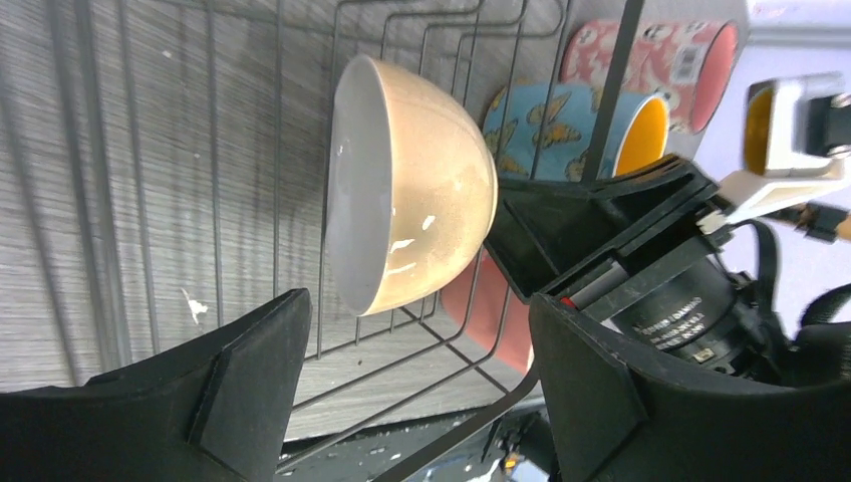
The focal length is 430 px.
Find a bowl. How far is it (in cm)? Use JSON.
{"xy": [411, 176], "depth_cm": 15.7}
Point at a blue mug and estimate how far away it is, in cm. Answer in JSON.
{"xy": [577, 115], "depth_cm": 29.0}
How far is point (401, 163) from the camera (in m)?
0.15
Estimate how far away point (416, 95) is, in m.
0.17
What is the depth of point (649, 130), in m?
0.32
